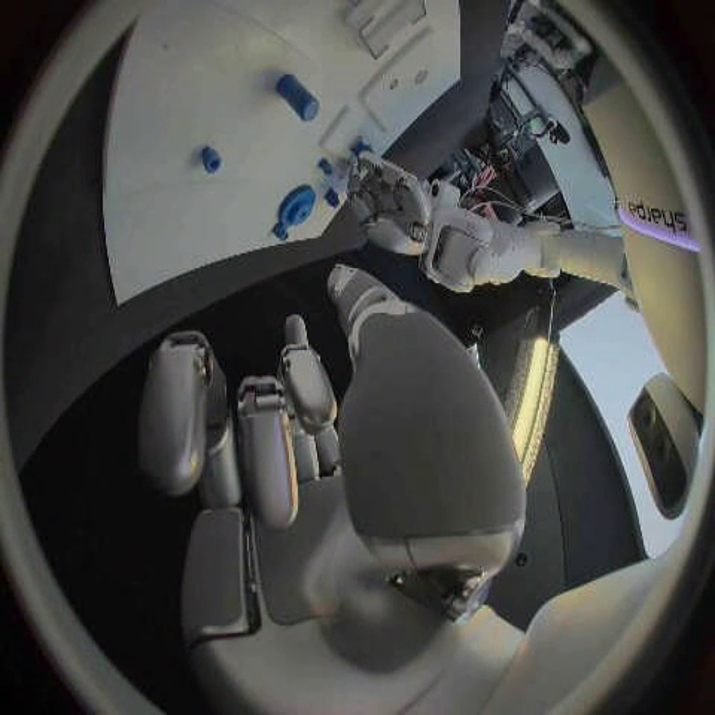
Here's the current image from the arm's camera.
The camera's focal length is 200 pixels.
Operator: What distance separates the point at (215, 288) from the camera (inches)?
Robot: 10.7 inches.
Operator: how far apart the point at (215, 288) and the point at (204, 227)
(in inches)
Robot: 5.0 inches.
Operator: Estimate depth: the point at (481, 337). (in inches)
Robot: 88.5 inches.
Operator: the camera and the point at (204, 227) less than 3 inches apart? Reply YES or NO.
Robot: NO.
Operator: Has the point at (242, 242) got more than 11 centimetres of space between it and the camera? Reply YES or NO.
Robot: YES.
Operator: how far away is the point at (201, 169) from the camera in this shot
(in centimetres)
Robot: 10.7 centimetres.
